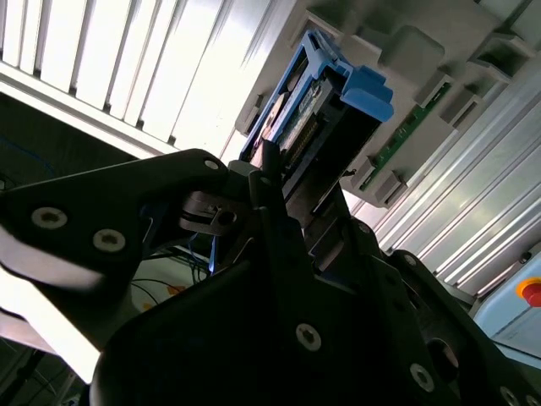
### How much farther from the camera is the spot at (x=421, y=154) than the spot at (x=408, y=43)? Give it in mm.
approx. 178 mm

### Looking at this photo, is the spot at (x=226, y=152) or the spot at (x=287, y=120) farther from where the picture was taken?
the spot at (x=226, y=152)

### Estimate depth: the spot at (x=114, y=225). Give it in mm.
approx. 73 mm

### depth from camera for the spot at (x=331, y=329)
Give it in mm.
approx. 72 mm

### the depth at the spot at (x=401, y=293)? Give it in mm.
approx. 91 mm

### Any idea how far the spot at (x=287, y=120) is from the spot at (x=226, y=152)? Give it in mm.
approx. 238 mm

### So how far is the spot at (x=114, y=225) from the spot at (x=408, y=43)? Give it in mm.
approx. 193 mm

